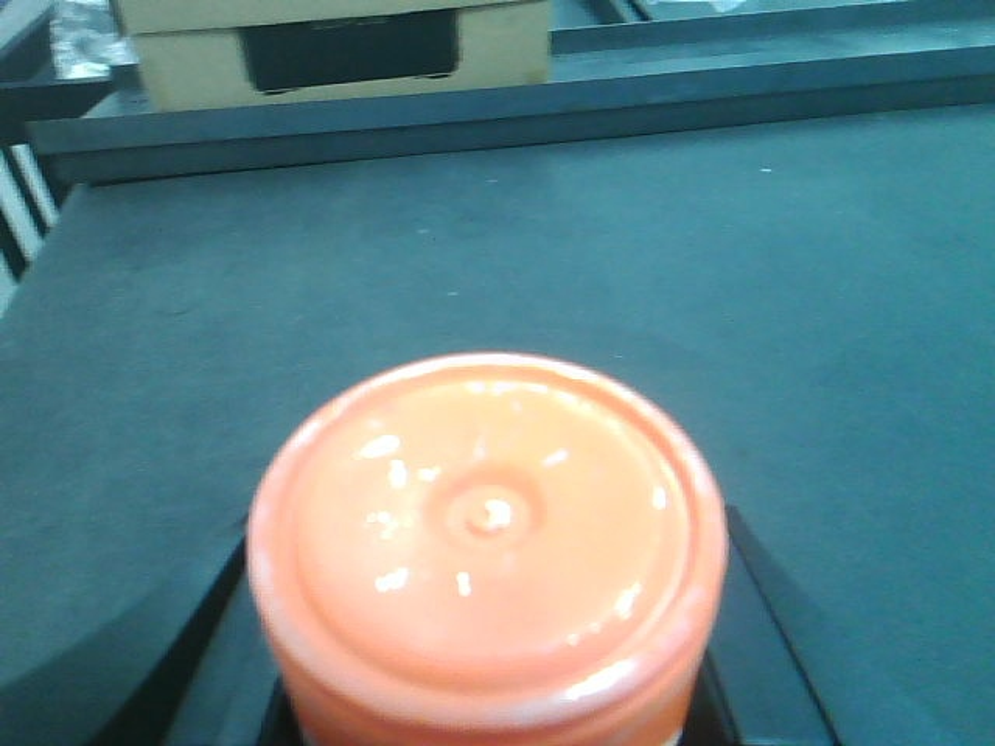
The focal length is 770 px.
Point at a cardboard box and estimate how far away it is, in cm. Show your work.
Pixel: (233, 53)
Opposite edges: (140, 55), (548, 55)
Apparent size = 548 − 140 = 408 px
Real size ≈ 45.6 cm
Distance = focal length × real size ÷ apparent size = 770 × 45.6 ÷ 408 = 86.1 cm
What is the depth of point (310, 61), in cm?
88.2
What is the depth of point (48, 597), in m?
0.490
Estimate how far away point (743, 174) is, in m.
0.863
